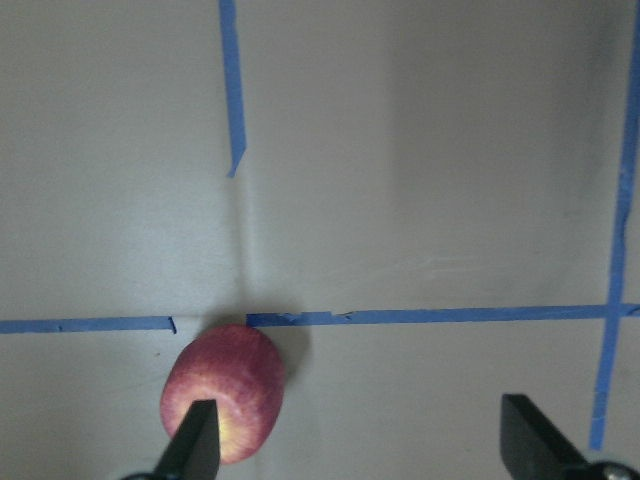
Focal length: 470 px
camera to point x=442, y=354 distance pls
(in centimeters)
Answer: 32.4
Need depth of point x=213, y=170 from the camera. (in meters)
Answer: 0.294
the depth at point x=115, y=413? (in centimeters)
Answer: 34.2
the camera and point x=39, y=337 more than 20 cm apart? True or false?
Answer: True.
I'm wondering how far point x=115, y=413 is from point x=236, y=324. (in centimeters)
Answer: 12.2
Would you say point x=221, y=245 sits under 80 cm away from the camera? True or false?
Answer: True.
